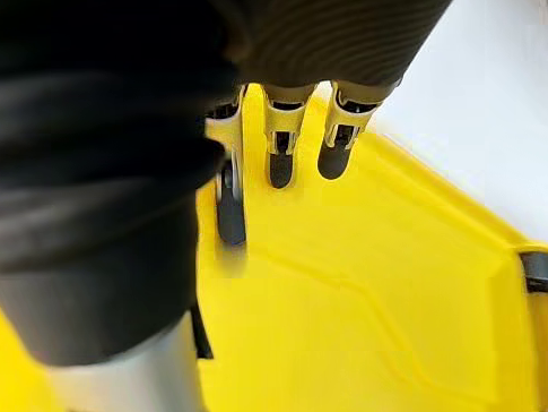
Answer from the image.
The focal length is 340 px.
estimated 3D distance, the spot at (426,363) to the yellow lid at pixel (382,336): 0.049 m
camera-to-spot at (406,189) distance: 0.284 m
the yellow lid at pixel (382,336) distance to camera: 0.244 m
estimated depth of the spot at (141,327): 0.057 m
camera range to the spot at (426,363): 0.261 m
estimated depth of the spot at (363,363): 0.231 m
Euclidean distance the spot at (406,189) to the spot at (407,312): 0.097 m
